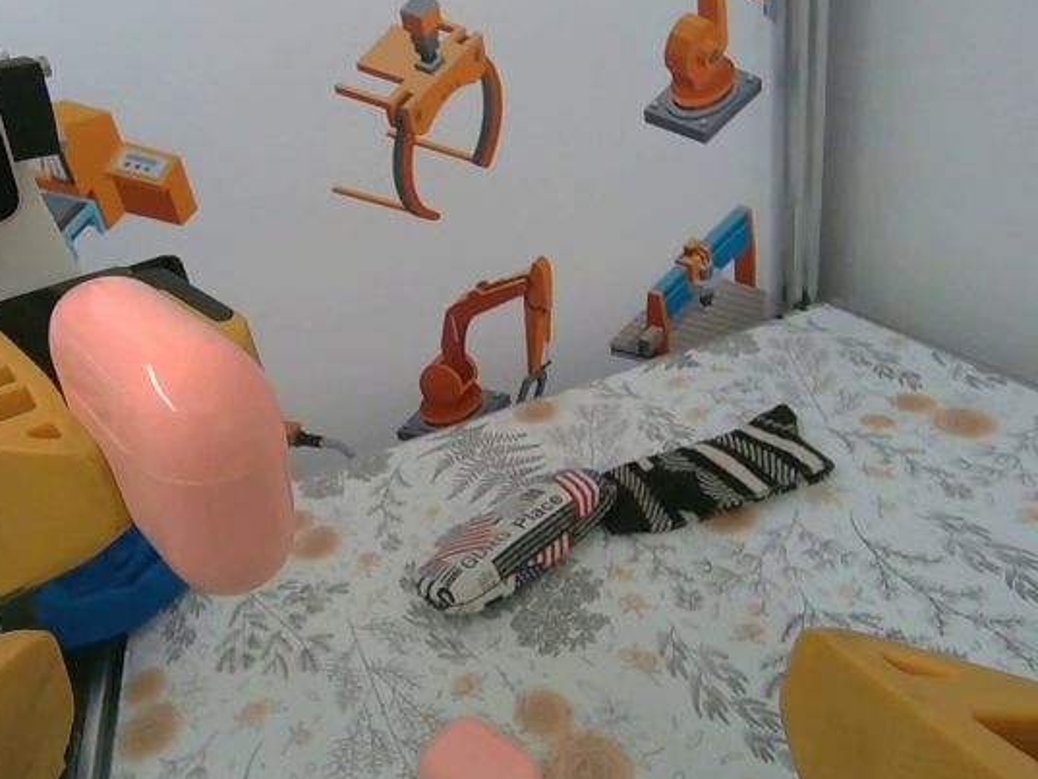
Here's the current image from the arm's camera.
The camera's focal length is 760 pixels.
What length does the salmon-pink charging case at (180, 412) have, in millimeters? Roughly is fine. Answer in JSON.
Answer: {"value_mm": 59}
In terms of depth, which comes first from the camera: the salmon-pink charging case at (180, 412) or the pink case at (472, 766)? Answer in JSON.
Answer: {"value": "salmon-pink charging case"}
